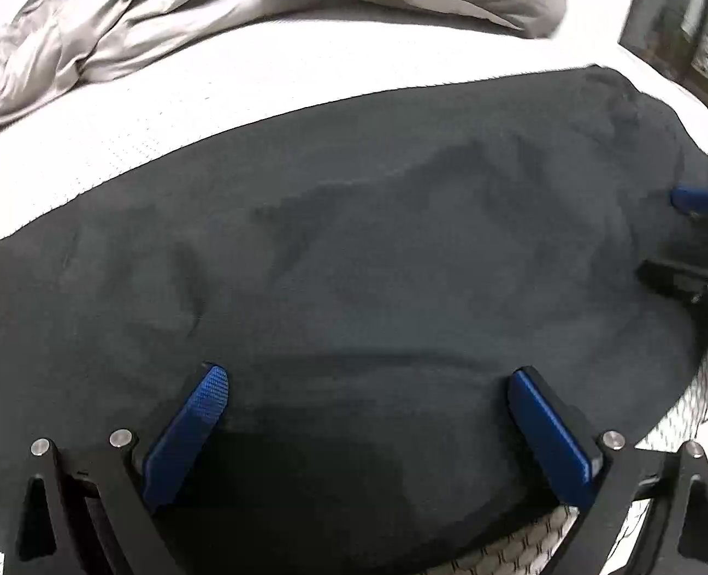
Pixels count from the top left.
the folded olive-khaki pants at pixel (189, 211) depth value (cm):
no folded olive-khaki pants in view
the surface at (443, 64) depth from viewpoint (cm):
35.7
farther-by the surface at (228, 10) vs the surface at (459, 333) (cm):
26.7
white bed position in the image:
(213, 107)
